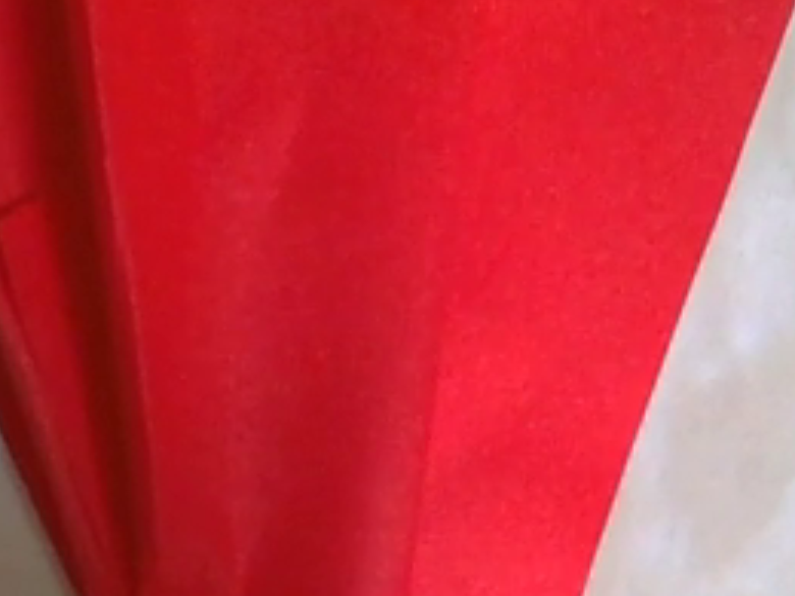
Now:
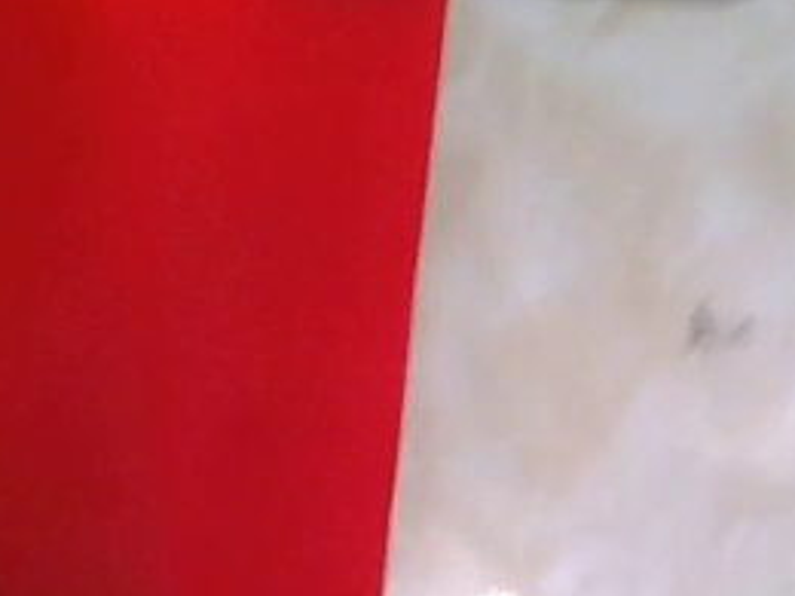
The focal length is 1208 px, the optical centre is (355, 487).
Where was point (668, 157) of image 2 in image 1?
out of view
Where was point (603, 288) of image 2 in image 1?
out of view
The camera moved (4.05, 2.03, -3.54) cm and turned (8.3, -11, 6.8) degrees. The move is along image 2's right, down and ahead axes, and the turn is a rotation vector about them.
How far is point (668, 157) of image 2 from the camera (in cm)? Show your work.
Same point in image 1: out of view, so can't triangulate
Depth by eye ≈ 16.0 cm
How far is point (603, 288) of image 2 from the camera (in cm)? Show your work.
Same point in image 1: out of view, so can't triangulate
Depth by eye ≈ 15.7 cm
